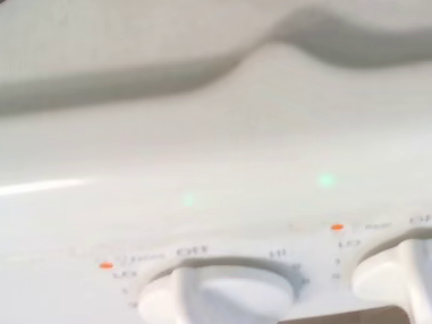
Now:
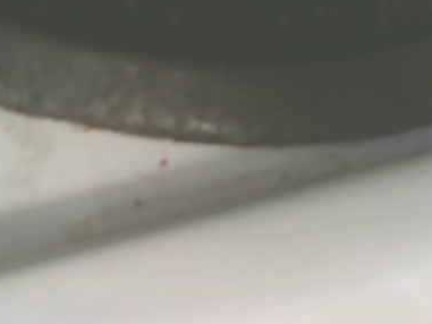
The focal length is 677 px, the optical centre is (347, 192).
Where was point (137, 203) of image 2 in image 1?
out of view
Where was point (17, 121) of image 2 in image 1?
out of view
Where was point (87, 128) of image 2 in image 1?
out of view
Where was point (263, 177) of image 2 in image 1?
out of view
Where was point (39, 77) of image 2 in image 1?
out of view
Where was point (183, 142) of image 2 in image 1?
out of view
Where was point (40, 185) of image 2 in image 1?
out of view
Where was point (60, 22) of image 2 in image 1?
out of view
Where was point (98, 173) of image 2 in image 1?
out of view
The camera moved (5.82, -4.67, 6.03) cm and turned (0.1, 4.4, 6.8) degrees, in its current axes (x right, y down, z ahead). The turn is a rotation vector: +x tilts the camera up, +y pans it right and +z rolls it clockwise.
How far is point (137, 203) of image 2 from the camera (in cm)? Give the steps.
In image 1: out of view, so can't triangulate
Depth ≈ 12.2 cm
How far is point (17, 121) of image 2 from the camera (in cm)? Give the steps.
In image 1: out of view, so can't triangulate
Depth ≈ 12.0 cm
